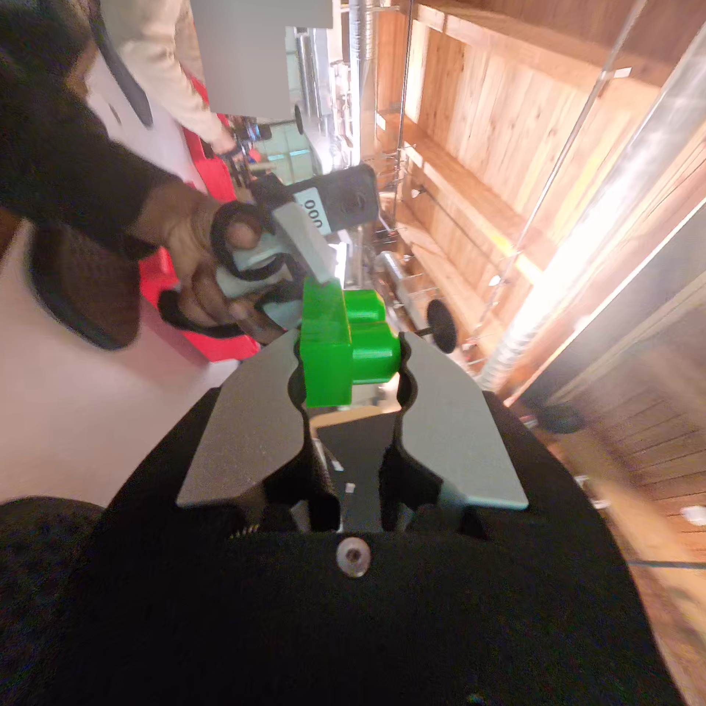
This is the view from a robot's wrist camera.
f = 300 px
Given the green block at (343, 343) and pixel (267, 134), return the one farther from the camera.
pixel (267, 134)

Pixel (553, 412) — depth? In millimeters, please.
Maybe 2785 millimeters.

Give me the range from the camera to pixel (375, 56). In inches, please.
The depth is 148.7 inches.

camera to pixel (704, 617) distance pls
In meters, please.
Pixel (704, 617) sits about 2.252 meters away.

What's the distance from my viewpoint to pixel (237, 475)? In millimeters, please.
Its depth is about 67 millimeters.

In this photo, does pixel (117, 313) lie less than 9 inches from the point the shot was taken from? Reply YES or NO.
NO

